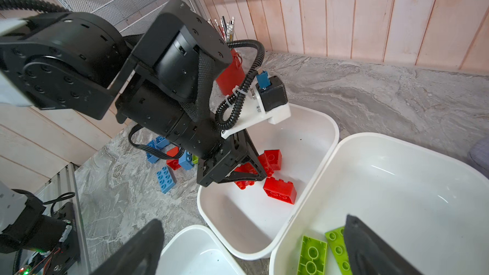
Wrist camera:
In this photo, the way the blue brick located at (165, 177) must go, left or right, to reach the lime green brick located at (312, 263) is right.
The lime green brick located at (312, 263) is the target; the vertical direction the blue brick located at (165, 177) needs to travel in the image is down.
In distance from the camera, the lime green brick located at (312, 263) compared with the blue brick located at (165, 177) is closer.
